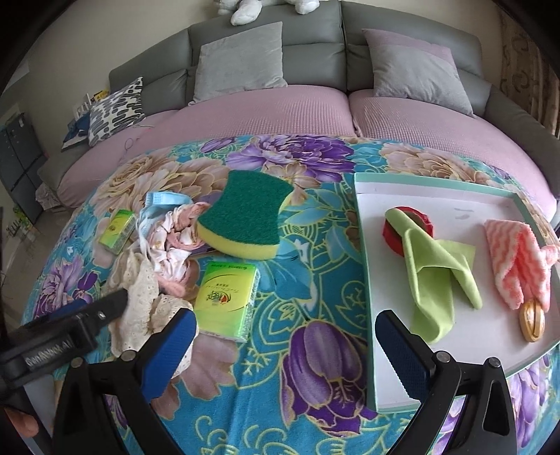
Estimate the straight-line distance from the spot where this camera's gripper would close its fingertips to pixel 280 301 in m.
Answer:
0.052

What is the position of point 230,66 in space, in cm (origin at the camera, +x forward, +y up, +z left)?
(60.0, 70.7, 21.0)

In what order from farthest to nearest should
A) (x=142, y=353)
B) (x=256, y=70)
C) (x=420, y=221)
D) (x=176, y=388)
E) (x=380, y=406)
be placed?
(x=256, y=70) → (x=420, y=221) → (x=176, y=388) → (x=380, y=406) → (x=142, y=353)

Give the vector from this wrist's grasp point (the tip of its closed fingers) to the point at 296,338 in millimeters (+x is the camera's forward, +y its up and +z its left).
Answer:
(32, -36, -9)

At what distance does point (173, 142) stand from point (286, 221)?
426 millimetres

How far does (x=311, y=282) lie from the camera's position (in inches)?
7.33

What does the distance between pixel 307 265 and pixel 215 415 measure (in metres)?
0.155

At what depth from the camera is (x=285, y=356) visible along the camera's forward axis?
0.503 ft

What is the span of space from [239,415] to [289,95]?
737 millimetres

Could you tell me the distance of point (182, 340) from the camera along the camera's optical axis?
8.9cm

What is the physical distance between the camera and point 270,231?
18.6 cm

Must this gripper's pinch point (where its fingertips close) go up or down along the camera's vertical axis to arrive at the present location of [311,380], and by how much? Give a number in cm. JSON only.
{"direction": "down", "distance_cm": 6.4}

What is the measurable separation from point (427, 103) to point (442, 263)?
0.697 meters

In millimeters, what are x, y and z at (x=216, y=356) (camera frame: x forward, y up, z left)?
(156, -91, 56)

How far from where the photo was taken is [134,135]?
65.6cm

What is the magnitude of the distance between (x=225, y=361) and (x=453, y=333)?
0.646ft

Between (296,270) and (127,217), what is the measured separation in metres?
0.249

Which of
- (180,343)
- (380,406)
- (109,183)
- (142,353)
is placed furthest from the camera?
(109,183)

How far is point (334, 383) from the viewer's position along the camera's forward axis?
5.33 inches

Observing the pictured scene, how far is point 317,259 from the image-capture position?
19.9cm

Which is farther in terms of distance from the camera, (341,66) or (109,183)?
(341,66)

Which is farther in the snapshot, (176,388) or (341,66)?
(341,66)

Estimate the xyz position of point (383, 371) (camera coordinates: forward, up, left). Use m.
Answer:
(0.132, -0.095, -0.076)

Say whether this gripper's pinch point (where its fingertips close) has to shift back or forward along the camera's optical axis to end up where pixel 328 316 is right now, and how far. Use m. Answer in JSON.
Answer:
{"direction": "forward", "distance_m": 0.038}

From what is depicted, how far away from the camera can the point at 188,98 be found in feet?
2.760

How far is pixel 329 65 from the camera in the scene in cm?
64.2

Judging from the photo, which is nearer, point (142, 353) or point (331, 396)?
point (142, 353)
